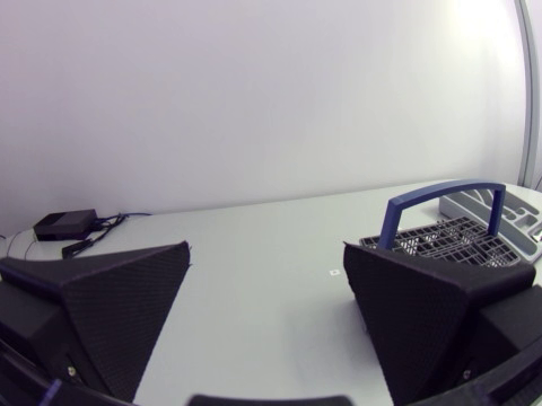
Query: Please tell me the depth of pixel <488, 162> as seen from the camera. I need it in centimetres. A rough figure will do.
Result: About 88 centimetres.
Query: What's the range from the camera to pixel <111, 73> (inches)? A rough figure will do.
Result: That's 23 inches.
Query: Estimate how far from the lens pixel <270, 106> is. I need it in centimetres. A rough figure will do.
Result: Roughly 69 centimetres from the viewpoint.
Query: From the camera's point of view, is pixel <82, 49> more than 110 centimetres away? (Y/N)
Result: N.
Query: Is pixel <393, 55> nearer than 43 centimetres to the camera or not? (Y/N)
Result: N.
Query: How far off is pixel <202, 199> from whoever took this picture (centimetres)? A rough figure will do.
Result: I'd estimate 78 centimetres.
